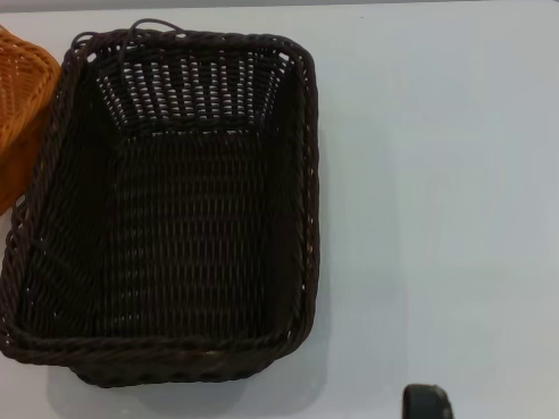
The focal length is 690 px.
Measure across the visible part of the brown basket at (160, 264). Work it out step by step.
Actual span: about 20.0 cm
Edge pixels: (27, 193), (317, 225)
Span in the image = sqrt((317 - 27)^2 + (225 - 193)^2) = 292 px
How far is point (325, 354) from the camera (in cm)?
50.6
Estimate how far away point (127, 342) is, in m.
0.41
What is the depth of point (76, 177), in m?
0.53
